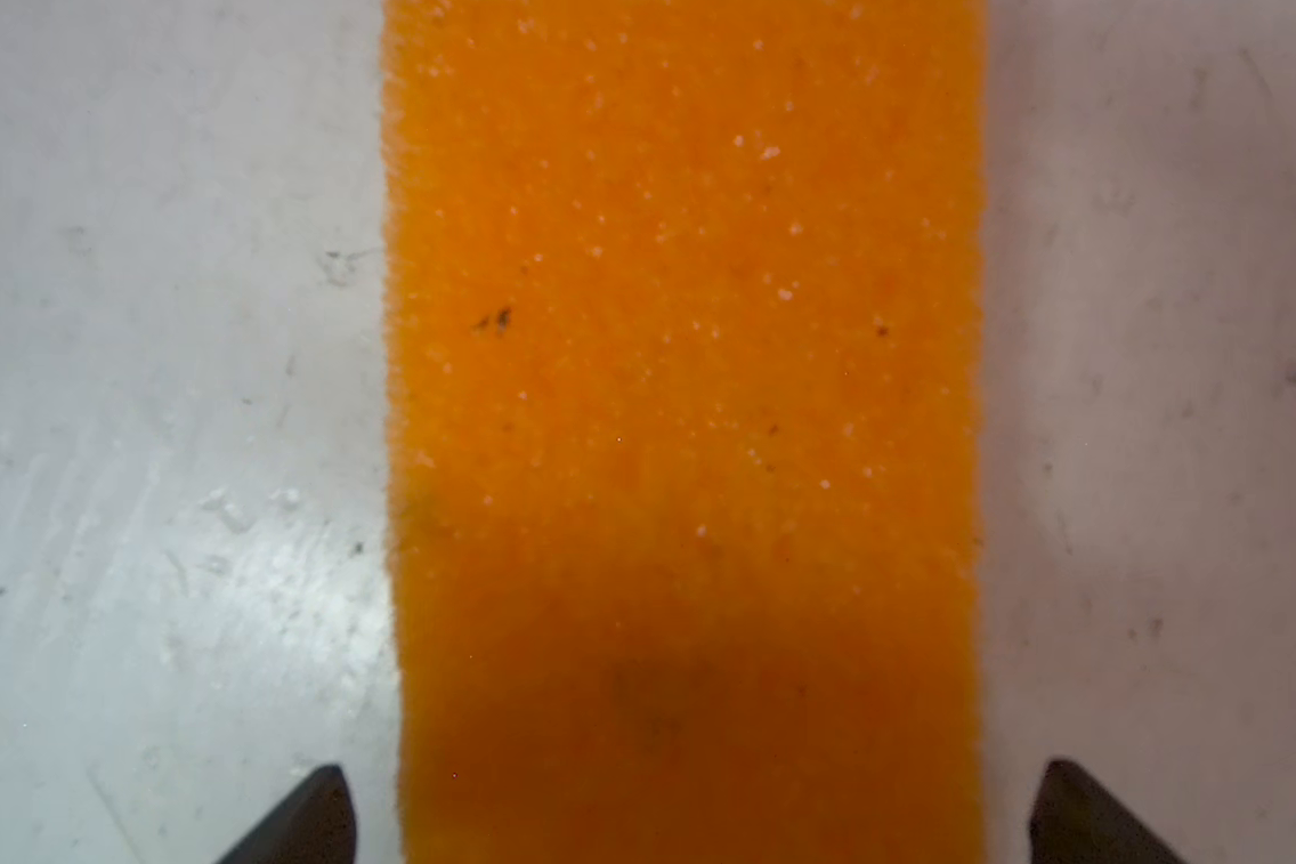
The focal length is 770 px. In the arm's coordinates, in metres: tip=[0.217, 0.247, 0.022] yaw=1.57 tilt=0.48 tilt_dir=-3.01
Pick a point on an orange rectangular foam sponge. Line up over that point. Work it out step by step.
Orange rectangular foam sponge: at (683, 145)
Where the gripper would land: (680, 756)
Gap right in the image: about 0.001 m
Gap up in the image: about 0.077 m
Image right, in the arm's axes = (cos(yaw), sin(yaw)) = (cos(1.57), sin(1.57)) = (0.001, 1.000)
Image up, in the arm's axes = (-sin(yaw), cos(yaw)) = (-1.000, 0.001)
Move = gap right * image right + gap up * image up = 0.001 * (0.001, 1.000) + 0.077 * (-1.000, 0.001) = (-0.077, 0.001) m
New position = tip + move = (0.217, 0.247) + (-0.077, 0.001) = (0.140, 0.248) m
Length of the move = sqrt((-0.077)^2 + 0.001^2) = 0.077 m
Lined up to begin with (within 0.02 m)? 0.077 >= 0.02, so no
